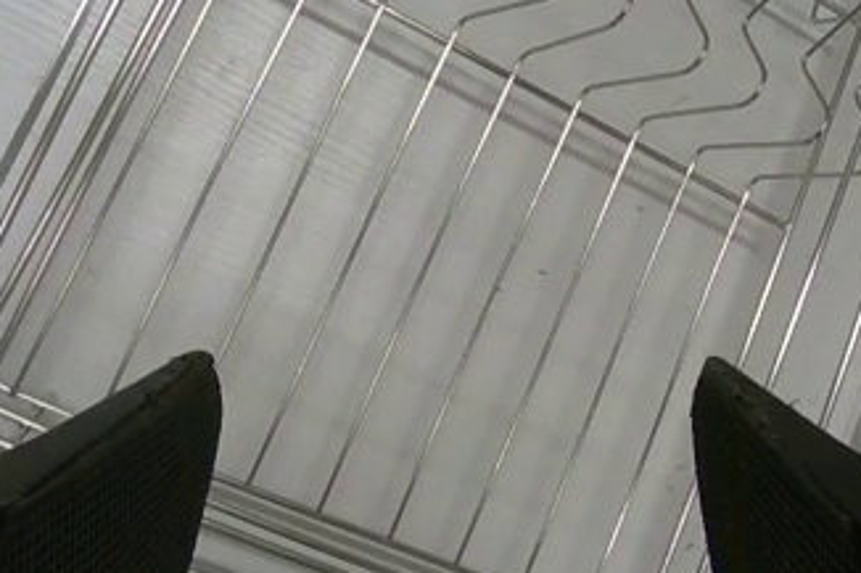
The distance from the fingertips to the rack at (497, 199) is 31 cm.
